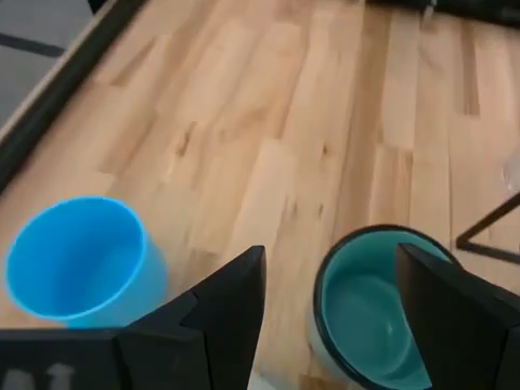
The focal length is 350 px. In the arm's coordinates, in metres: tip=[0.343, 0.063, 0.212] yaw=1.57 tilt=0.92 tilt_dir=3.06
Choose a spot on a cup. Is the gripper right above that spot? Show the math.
Cup: at (85, 270)
Spot straight below the gripper: (283, 362)
Offset right in the image ≈ -0.171 m
Offset up in the image ≈ 0.066 m
Image right, in the arm's axes = (cos(yaw), sin(yaw)) = (cos(1.57), sin(1.57)) = (0.001, 1.000)
Image up, in the arm's axes = (-sin(yaw), cos(yaw)) = (-1.000, 0.001)
Move = offset right × image right + offset up × image up = -0.171 × (0.001, 1.000) + 0.066 × (-1.000, 0.001) = (-0.066, -0.171) m
Target = tip + move = (0.343, 0.063) + (-0.066, -0.171) = (0.277, -0.108) m
Distance to move = √((-0.066)² + (-0.171)²) = 0.183 m
Lined up (within 0.02 m)? 0.183 ≥ 0.02, so no
